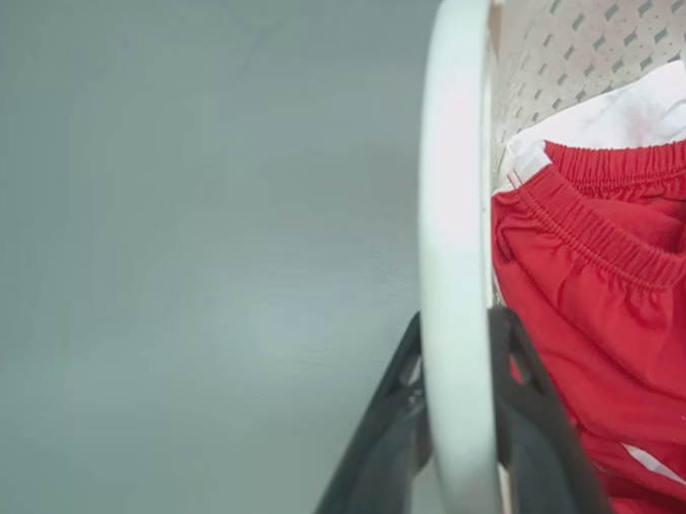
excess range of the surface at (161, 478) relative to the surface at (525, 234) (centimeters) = 8
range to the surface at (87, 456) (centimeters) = 26
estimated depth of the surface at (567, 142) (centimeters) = 19
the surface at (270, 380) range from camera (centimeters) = 25
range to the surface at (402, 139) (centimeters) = 26
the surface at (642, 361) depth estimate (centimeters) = 16
